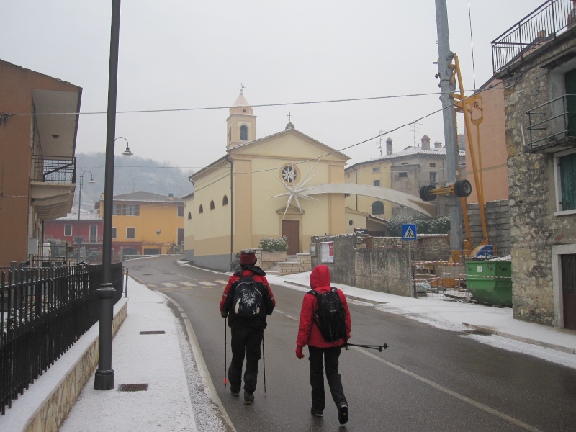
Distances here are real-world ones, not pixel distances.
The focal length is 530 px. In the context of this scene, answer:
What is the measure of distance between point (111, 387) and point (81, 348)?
2.27 feet

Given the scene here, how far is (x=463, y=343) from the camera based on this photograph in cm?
1047

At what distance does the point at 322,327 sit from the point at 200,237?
137 ft

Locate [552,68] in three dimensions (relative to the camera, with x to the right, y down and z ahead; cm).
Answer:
(606, -337, 1202)

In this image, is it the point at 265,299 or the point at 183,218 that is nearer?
the point at 265,299

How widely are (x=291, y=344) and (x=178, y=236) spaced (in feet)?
208

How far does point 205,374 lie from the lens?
302 inches

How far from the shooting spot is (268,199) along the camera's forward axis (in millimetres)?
38562

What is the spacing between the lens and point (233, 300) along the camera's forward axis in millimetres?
6348

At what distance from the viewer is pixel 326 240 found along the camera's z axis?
2727cm

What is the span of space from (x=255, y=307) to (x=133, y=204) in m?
66.7

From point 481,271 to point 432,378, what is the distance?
9.00 metres

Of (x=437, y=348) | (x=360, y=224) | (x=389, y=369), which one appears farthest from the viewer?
(x=360, y=224)

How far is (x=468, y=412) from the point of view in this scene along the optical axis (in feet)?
19.1

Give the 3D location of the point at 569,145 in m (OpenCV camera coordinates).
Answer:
(6.09, -1.54, 11.38)

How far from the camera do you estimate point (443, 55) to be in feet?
75.9

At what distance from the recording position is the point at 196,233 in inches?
1905

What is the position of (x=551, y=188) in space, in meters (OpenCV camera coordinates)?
(6.07, -0.64, 12.12)

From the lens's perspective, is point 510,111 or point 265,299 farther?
point 510,111

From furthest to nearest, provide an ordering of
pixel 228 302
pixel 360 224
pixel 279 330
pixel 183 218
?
pixel 183 218 → pixel 360 224 → pixel 279 330 → pixel 228 302

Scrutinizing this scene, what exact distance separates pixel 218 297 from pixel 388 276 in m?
6.52

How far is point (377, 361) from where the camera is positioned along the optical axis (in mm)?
8602

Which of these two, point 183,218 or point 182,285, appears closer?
point 182,285
